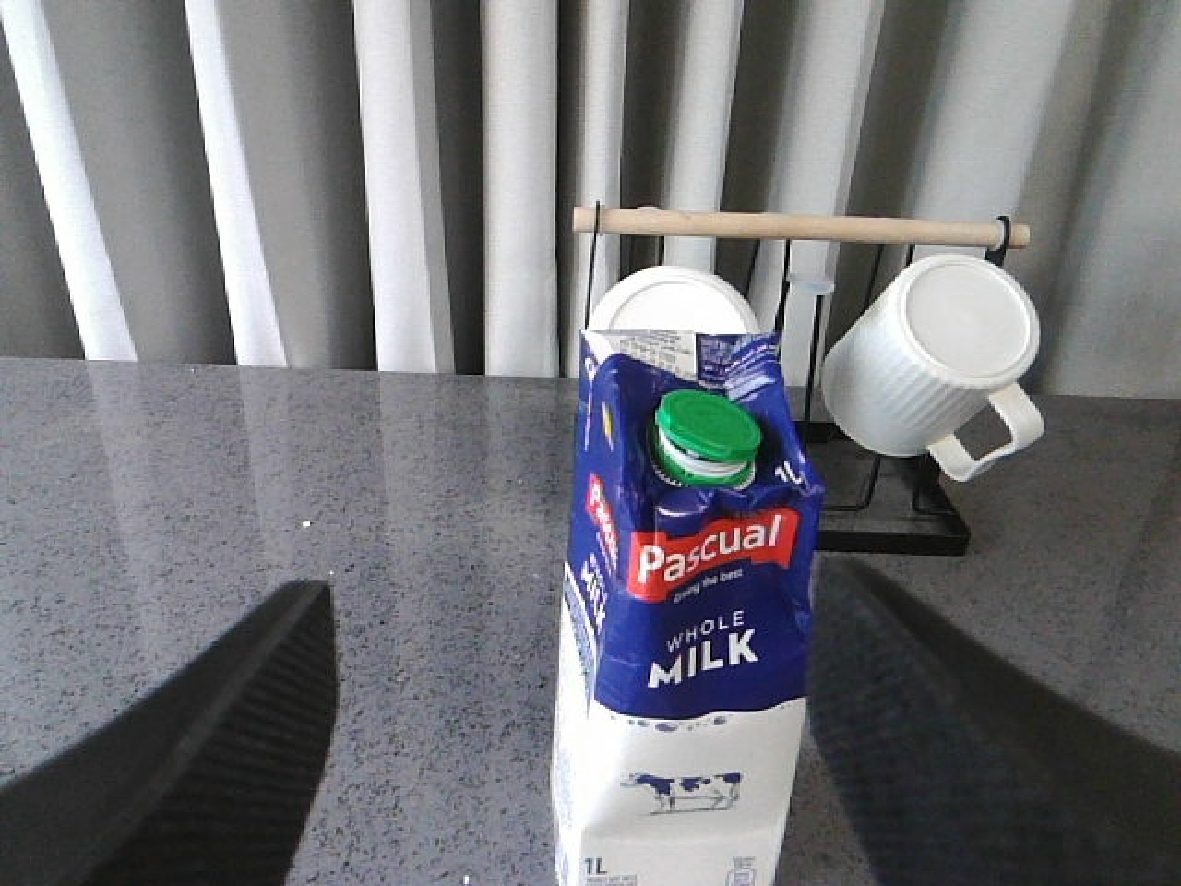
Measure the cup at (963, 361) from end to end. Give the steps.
Physical size ≈ 11.3 cm
Edges: (881, 452), (1025, 294)
Apparent size = √((1025 − 881)² + (452 − 294)²) = 214 px
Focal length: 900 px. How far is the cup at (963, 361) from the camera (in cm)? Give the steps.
Depth = focal length × physical size / apparent size = 900 × 11.3 / 214 = 47.5 cm
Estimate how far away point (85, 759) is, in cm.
7.2
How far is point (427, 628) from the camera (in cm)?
45.1
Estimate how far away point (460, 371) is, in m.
0.715
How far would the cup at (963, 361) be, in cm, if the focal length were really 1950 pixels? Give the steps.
Depth = focal length × physical size / apparent size = 1950 × 11.3 / 214 = 103.0 cm
